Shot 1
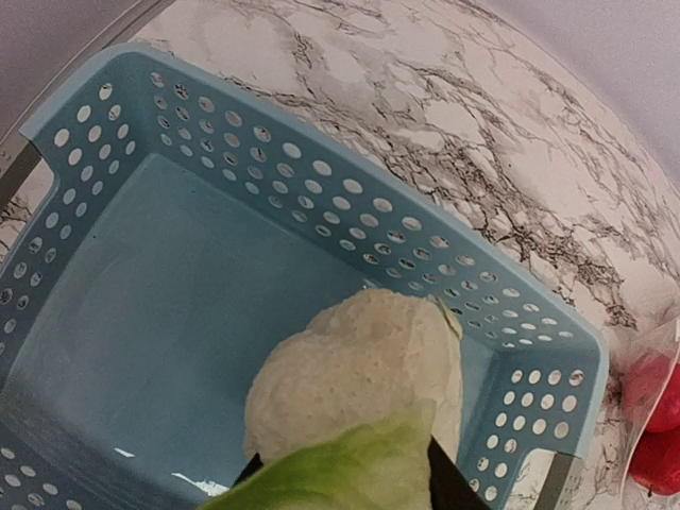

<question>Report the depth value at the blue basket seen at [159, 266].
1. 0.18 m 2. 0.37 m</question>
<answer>1</answer>
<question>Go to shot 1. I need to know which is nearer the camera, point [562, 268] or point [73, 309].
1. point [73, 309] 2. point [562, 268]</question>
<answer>1</answer>
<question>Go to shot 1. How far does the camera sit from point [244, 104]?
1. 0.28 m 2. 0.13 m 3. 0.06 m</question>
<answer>2</answer>
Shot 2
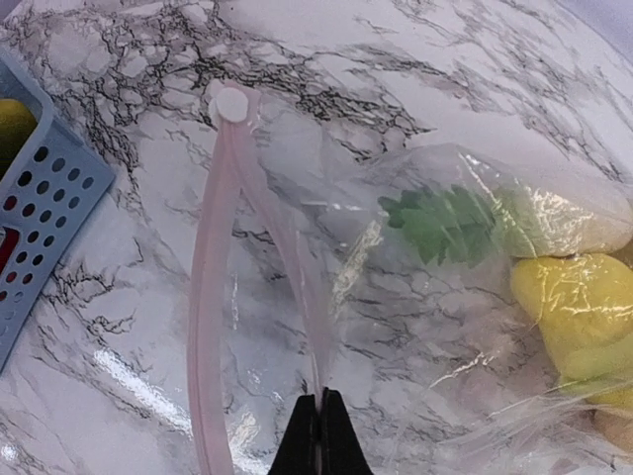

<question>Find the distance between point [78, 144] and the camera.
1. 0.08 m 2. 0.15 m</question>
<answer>2</answer>
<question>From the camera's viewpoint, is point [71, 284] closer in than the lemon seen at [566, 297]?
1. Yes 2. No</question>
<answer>2</answer>
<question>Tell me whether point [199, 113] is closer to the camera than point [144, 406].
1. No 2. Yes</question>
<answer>1</answer>
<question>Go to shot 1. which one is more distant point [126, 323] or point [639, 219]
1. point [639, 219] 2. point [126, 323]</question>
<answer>1</answer>
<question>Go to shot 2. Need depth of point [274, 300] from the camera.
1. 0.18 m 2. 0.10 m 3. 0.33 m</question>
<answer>1</answer>
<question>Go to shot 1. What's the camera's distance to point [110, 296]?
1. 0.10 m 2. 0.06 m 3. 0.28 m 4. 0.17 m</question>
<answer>4</answer>
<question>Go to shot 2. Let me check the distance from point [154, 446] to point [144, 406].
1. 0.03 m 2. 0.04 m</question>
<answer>1</answer>
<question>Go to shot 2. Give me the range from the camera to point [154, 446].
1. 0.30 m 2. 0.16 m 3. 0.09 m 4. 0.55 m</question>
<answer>2</answer>
